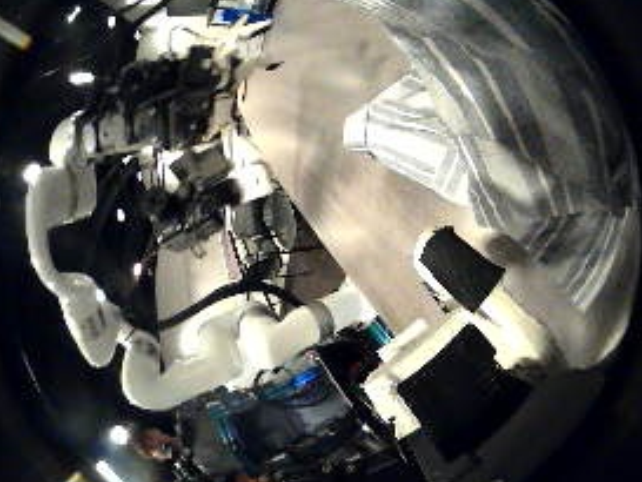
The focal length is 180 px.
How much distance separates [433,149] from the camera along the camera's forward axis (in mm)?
145

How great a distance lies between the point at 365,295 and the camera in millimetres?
343

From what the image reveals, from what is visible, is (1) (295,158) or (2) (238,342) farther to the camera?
(1) (295,158)

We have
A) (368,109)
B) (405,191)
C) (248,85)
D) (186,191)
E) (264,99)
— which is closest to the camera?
(186,191)

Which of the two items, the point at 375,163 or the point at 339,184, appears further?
the point at 339,184

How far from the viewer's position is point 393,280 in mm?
277

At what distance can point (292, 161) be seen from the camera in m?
0.466

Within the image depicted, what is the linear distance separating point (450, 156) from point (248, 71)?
23.1 cm

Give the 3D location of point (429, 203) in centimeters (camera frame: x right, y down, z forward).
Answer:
(13.8, -4.6, 20.2)

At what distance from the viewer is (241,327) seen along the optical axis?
344 mm

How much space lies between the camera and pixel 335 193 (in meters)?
0.352

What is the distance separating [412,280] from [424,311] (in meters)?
0.052

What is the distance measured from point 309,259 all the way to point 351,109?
210.7 centimetres

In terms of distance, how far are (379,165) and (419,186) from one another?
7.3 centimetres

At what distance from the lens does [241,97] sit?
2.665 ft

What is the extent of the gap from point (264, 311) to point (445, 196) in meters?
0.400

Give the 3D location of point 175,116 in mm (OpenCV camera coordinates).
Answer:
(-111, -92, 88)

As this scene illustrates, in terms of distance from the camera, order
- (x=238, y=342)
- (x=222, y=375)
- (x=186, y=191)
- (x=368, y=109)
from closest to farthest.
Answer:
1. (x=186, y=191)
2. (x=368, y=109)
3. (x=222, y=375)
4. (x=238, y=342)

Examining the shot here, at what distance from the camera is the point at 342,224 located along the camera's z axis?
0.356 metres

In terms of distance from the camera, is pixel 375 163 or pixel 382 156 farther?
pixel 375 163

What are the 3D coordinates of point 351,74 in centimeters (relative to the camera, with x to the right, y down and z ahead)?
(5.6, -29.0, 22.8)

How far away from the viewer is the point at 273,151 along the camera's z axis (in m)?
0.568

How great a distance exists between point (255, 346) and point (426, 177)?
0.399 m
